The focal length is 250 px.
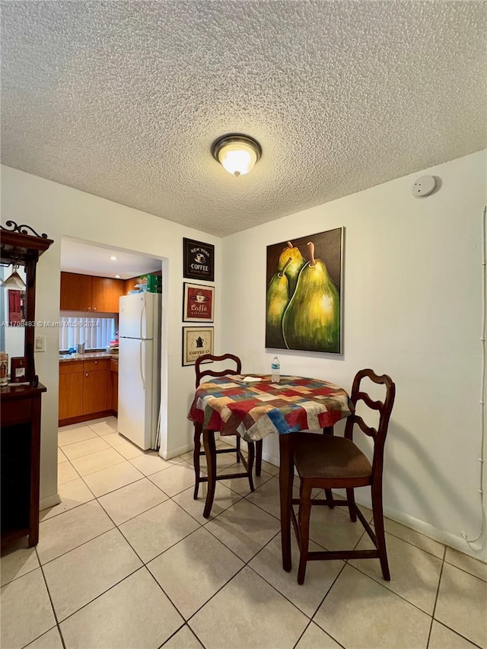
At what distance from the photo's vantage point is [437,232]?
1690 millimetres

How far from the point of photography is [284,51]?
39.4 inches

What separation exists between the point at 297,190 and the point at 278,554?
2.54m

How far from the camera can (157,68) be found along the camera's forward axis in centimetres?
107

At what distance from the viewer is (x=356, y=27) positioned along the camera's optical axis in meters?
0.92

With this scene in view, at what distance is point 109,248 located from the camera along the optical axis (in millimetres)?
2316

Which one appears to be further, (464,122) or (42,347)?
(42,347)

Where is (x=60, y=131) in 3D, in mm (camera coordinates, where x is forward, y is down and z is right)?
(1442, -1111, -1052)

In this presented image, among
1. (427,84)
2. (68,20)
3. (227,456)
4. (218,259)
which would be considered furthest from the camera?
(218,259)

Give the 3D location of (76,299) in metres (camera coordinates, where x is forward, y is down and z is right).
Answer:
(4.03, -0.40, -2.68)

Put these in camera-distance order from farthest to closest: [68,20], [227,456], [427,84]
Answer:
[227,456], [427,84], [68,20]

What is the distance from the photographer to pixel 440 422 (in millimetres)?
1663

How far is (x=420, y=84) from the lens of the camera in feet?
3.74

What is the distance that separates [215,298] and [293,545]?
2401 millimetres

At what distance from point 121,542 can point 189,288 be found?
2.19 meters

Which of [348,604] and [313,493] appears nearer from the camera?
[348,604]

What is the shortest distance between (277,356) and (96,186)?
217 centimetres

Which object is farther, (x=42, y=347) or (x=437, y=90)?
(x=42, y=347)

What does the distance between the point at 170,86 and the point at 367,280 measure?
5.71 feet

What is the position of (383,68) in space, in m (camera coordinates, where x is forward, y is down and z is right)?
(1.07, -1.09, 0.60)

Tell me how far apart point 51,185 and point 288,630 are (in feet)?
10.1

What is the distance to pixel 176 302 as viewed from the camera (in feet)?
8.92

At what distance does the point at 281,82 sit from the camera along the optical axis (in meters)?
1.13
